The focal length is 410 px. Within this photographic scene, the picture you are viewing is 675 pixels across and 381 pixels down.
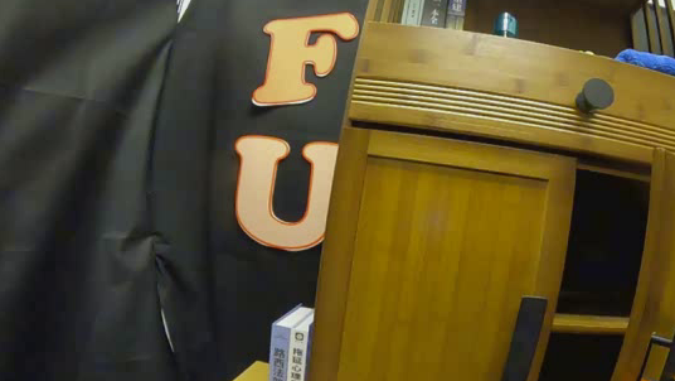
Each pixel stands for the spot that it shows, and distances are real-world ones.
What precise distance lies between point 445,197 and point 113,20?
991 mm

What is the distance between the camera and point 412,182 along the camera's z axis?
1.468 ft

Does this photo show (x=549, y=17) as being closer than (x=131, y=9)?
Yes

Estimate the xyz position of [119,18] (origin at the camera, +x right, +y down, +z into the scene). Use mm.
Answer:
(-606, -522, 881)

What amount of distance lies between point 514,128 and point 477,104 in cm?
5.3

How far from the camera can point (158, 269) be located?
106.4cm

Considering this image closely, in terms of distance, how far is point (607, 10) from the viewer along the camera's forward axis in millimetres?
766

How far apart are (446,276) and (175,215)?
2.925ft

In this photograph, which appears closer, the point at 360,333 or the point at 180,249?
the point at 360,333

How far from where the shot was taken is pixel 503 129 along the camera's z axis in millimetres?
428

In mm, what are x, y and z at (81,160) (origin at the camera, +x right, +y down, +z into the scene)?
(-626, -87, 836)

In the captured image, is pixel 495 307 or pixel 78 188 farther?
pixel 78 188

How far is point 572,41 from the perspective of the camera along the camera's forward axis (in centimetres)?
79.2

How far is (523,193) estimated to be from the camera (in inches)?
16.67

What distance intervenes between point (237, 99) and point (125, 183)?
0.41 metres

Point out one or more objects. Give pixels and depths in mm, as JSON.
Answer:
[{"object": "shoe cabinet", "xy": [523, 112], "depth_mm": 426}]

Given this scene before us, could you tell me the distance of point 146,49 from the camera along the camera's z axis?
1.02 m

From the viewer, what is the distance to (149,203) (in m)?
1.06
